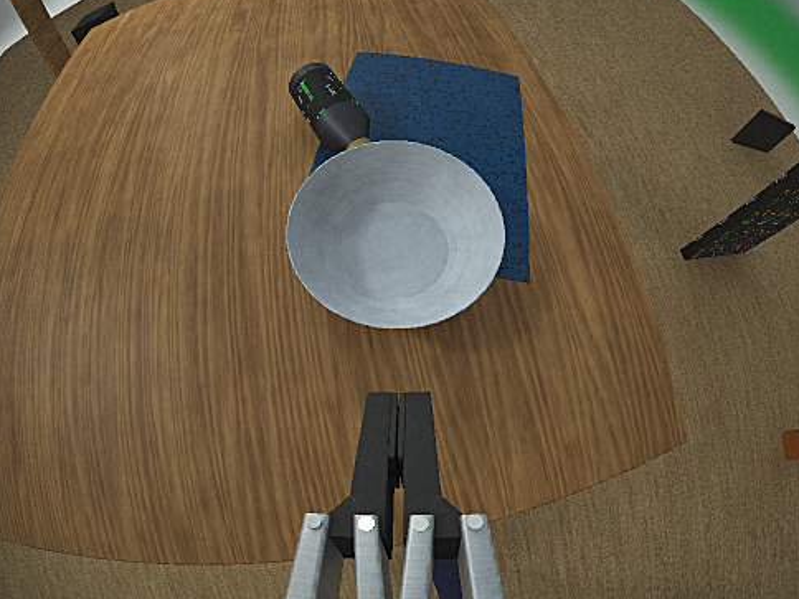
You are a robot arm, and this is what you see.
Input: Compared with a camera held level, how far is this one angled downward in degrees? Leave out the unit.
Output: 70
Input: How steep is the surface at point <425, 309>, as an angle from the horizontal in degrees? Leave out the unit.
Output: 49
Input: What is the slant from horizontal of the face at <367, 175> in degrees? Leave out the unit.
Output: 49
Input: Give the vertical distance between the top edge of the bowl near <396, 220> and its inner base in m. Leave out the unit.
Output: 0.05
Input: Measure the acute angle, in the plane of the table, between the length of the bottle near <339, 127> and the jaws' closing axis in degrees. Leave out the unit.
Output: 60
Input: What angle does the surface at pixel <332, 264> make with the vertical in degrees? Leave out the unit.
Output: 46
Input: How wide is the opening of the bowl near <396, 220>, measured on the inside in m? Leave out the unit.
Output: 0.18
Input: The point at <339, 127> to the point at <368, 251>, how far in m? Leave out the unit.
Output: 0.13
